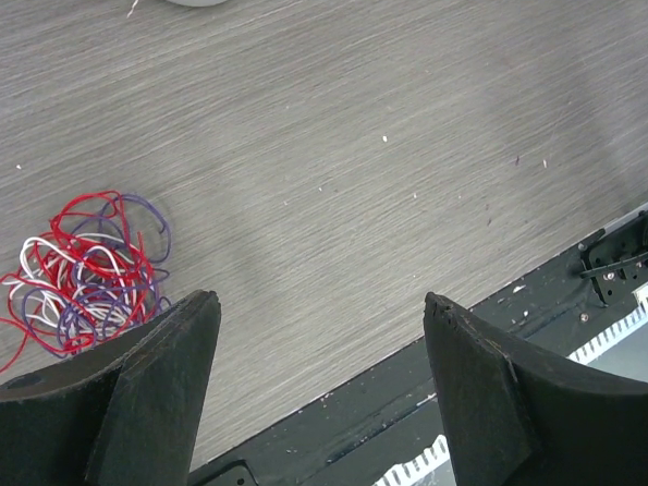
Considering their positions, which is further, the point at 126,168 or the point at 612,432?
the point at 126,168

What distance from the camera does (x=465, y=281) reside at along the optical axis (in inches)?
16.95

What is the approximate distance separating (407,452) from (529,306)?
0.649 ft

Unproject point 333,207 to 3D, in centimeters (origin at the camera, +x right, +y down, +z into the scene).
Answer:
(0.9, -3.2, 39.4)

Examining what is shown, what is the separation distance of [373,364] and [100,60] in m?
0.351

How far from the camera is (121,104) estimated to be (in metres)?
0.347

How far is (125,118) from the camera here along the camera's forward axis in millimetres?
348

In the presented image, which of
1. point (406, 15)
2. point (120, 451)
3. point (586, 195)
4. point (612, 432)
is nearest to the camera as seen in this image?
point (612, 432)

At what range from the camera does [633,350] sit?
486 millimetres

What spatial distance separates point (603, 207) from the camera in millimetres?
475

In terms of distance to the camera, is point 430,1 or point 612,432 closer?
point 612,432

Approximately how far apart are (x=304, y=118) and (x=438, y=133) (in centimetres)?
13.5

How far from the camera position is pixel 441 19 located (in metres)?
0.420

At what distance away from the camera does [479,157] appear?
1.420ft

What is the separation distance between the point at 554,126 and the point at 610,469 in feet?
1.571

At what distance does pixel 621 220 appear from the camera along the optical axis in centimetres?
48.2

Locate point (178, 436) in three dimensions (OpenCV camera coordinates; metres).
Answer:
(-0.037, 0.049, 0.107)

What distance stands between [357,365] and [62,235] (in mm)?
267

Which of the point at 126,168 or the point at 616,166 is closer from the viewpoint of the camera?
the point at 126,168

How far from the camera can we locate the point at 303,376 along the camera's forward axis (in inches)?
15.30

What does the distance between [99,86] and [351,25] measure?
0.225 m

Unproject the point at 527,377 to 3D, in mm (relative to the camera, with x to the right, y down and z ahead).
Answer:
(36, 24, 74)

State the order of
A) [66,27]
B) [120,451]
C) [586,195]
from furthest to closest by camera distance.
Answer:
[586,195] > [66,27] > [120,451]
